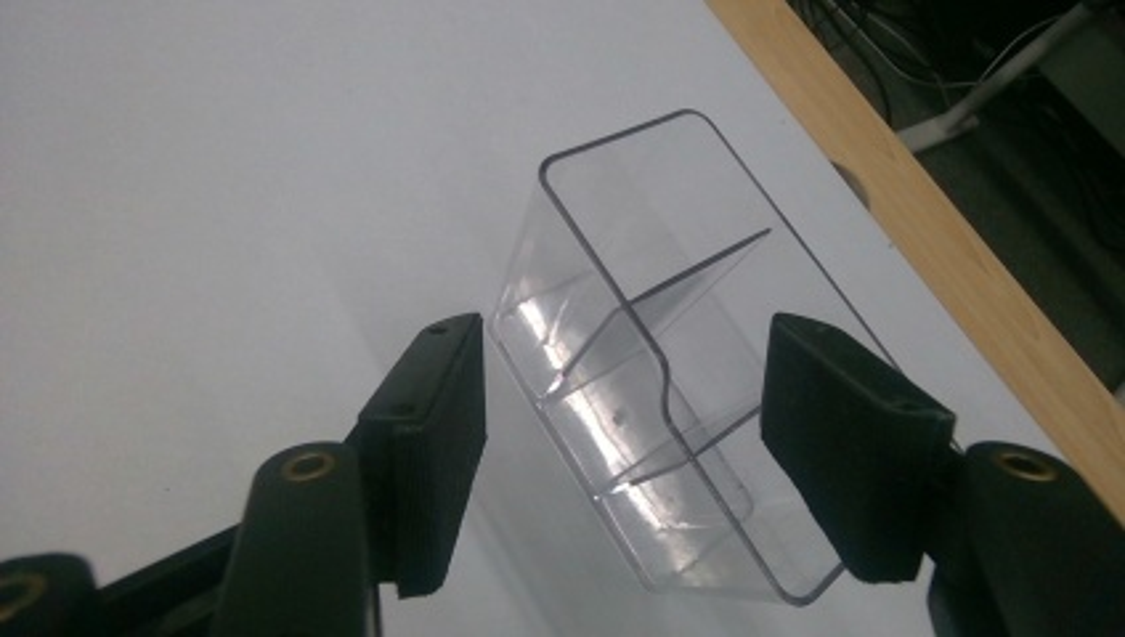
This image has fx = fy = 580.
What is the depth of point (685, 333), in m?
0.262
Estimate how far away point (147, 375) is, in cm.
19.7
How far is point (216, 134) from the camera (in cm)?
23.9
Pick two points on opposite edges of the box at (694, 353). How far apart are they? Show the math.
True span ≈ 12.6 cm
Edge pixels: (569, 150), (834, 579)
Span in the image = √((834 − 569)² + (579 − 150)²) = 504 px
